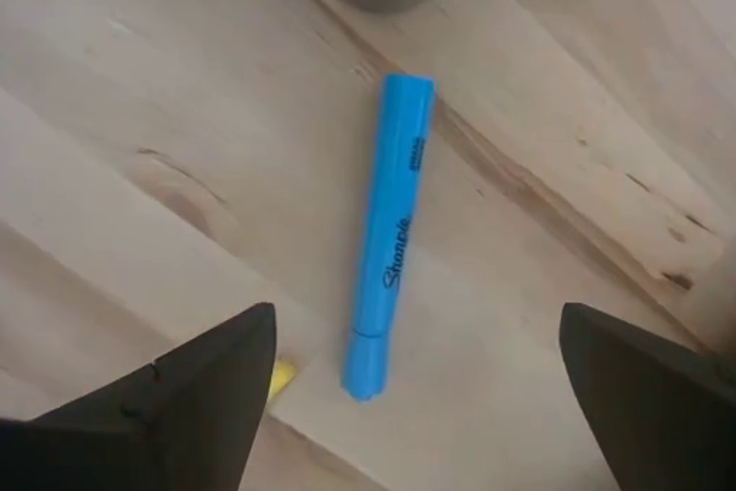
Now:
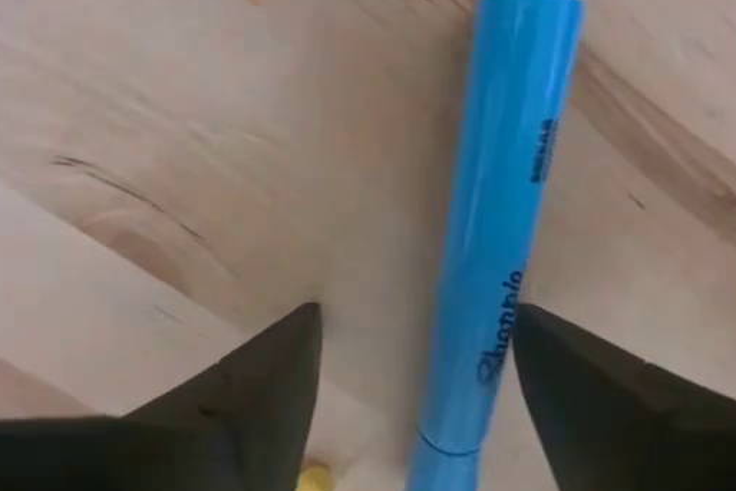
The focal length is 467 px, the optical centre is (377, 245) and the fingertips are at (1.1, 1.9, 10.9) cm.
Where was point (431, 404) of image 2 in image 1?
[355, 306]
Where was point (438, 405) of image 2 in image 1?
[359, 304]
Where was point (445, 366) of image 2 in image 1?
[363, 278]
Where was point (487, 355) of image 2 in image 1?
[388, 269]
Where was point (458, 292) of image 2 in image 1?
[372, 230]
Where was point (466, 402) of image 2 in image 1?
[377, 301]
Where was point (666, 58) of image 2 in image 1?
[488, 113]
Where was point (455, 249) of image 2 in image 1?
[371, 207]
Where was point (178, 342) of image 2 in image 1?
[206, 271]
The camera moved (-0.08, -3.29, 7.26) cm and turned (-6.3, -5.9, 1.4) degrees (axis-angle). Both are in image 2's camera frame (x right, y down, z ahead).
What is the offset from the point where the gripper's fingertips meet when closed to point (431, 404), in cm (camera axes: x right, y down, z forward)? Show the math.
Match in image 1: (355, 306)
Lens distortion: small
Corrected for the turn = (355, 306) rotated by (6.3, 5.9, -1.4) degrees = (404, 254)
Disparity in y = 254 - 404 = -150 px
Pixels from centre = 254 - 245 = 9 px
Depth = (focal length · move down - pixels from centre · move ahead) / disparity = (467 · (-3.29) - 9 · 7.26) / (-150) = (-1536.43 - 65.34) / (-150) = -1601.77 / (-150) = 10.7 cm
Right of the camera = (x - centre x) · depth / focal length = (431 - 377) · 10.7 / 467 = 1.2 cm
Down from the camera = (y - centre y) · depth / focal length = (404 - 245) · 10.7 / 467 = 3.6 cm
From the fingertips = (right, down, depth) - fingertips = (1.2, 3.6, 10.7) - (1.1, 1.9, 10.9) = (0.1, 1.7, -0.2) cm
Would closing now pinch that exact spot? maybe
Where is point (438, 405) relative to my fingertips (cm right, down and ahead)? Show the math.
Match in image 1: (359, 304)
Lens distortion: small
Corrected for the turn = (359, 304) rotated by (6.3, 5.9, -1.4) degrees = (408, 252)
Disparity in y = 252 - 405 = -153 px
Pixels from centre = 252 - 245 = 7 px
Depth = (focal length · move down - pixels from centre · move ahead) / disparity = (467 · (-3.29) - 7 · 7.26) / (-153) = (-1536.43 - 50.82) / (-153) = -1587.25 / (-153) = 10.4 cm
Right of the camera = (x - centre x) · depth / focal length = (438 - 377) · 10.4 / 467 = 1.4 cm
Down from the camera = (y - centre y) · depth / focal length = (405 - 245) · 10.4 / 467 = 3.6 cm
From the fingertips = (right, down, depth) - fingertips = (1.4, 3.6, 10.4) - (1.1, 1.9, 10.9) = (0.3, 1.7, -0.5) cm
Would closing now pinch that exact spot? maybe
